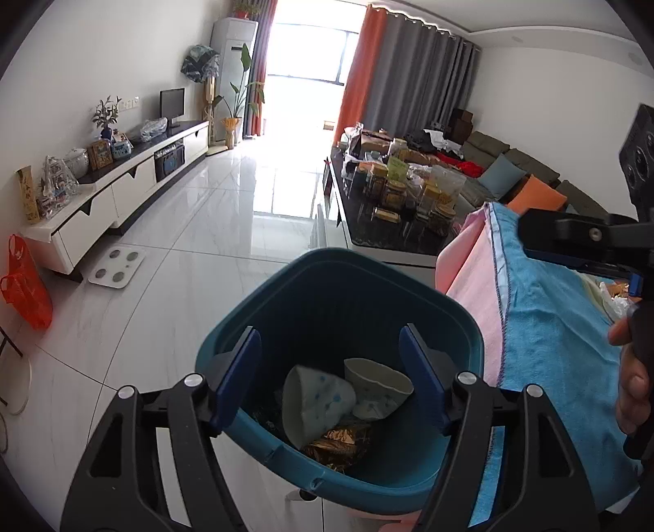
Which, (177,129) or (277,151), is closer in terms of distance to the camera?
(177,129)

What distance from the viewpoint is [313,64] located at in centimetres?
270.6

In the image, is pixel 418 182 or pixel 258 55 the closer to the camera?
pixel 418 182

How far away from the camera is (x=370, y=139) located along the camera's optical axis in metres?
2.16

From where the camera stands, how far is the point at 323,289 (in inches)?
9.94

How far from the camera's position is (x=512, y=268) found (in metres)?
0.21

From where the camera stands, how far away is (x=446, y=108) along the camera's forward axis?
9.457ft

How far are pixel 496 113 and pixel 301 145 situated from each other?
2671mm

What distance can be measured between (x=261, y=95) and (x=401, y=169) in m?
2.74

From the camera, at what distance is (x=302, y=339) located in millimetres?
278

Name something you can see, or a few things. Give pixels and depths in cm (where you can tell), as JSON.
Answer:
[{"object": "dotted paper cup", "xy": [315, 401], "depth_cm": 24.9}, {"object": "white TV cabinet", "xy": [102, 204]}, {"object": "orange bag", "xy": [25, 294]}, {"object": "gold wrapper", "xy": [335, 444], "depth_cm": 23.6}, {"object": "blue-clothed table", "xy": [552, 327]}, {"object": "teal trash bin", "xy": [368, 261], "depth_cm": 23.9}]

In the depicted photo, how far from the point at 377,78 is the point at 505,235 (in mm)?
3505

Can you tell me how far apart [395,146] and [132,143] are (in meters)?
1.95

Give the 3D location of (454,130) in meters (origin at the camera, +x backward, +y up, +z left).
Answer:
(-2.830, 1.872, -1.737)

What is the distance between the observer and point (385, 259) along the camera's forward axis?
0.78 m

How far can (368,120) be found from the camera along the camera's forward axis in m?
3.09

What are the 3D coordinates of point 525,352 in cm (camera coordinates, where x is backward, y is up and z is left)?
(-12.5, -6.0, -13.4)
